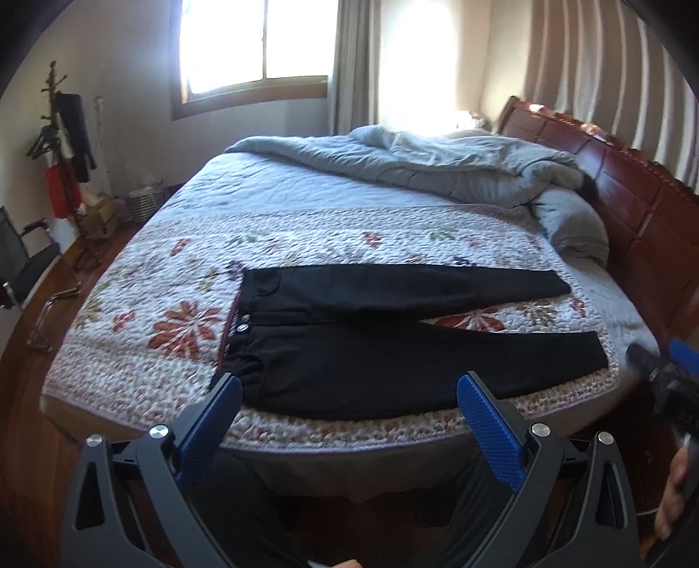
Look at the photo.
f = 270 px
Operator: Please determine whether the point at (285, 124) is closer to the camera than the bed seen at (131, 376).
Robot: Nope
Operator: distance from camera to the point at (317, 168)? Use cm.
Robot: 127.6
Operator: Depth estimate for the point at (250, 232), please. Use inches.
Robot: 31.5
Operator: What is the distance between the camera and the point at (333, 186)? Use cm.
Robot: 112.2
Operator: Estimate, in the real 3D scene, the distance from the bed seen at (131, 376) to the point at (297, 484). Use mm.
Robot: 392
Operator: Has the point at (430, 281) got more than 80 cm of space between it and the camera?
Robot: Nope
